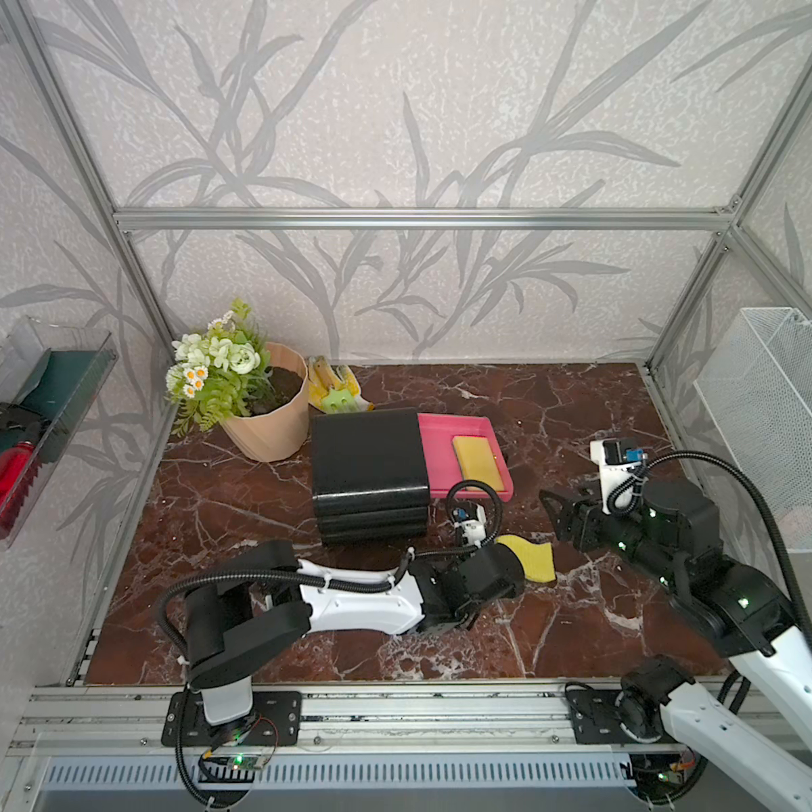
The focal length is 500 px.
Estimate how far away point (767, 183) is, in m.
0.892
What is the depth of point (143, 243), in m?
1.012
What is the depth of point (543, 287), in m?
1.115
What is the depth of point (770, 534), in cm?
51.7
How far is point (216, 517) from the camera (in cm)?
97.4
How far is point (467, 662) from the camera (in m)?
0.805
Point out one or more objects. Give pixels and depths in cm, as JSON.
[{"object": "beige flower pot", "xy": [271, 433], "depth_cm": 94.3}, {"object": "dark green trowel", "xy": [61, 381], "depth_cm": 76.8}, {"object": "green white artificial flowers", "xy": [214, 371], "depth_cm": 81.4}]
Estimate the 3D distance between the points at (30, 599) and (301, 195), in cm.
82.0
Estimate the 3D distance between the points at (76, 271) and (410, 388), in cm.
70.2
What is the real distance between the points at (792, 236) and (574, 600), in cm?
72.7
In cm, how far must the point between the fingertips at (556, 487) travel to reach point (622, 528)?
13.1
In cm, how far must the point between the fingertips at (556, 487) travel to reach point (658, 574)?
18.9
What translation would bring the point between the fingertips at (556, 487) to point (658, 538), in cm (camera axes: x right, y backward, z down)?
4.8, 18.7, 2.4
